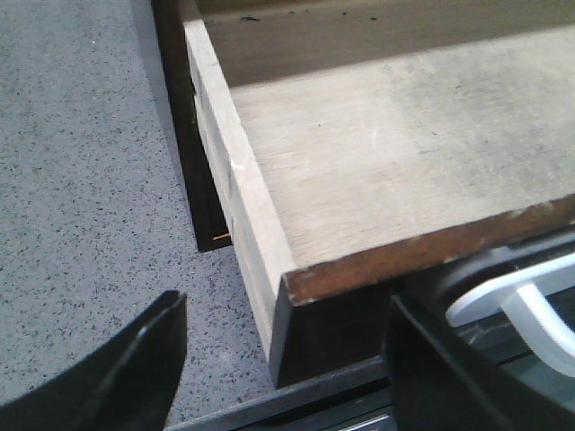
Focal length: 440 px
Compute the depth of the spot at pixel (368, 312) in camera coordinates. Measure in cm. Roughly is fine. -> 13 cm.
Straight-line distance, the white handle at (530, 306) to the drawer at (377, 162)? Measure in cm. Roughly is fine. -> 12 cm.
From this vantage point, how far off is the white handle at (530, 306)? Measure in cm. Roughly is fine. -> 13 cm.
